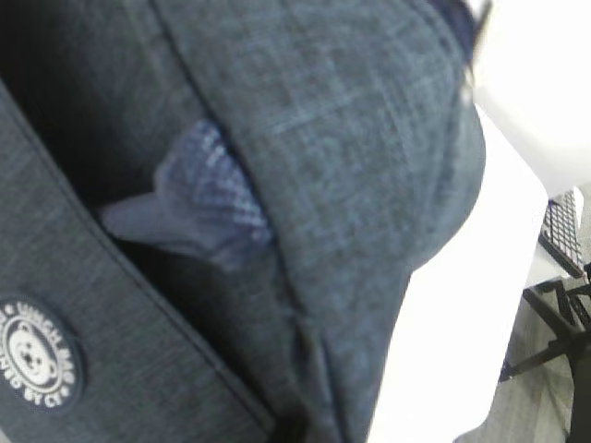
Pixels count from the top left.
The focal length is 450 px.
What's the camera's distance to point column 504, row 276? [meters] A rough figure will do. The depth is 0.46 meters.
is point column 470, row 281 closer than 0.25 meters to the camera No
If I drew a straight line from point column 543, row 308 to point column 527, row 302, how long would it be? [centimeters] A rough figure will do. It's about 6 centimeters.
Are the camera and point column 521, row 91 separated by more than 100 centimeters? No
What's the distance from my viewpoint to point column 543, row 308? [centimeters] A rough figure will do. About 155 centimeters.
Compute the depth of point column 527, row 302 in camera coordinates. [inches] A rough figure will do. Roughly 63 inches from the viewpoint.
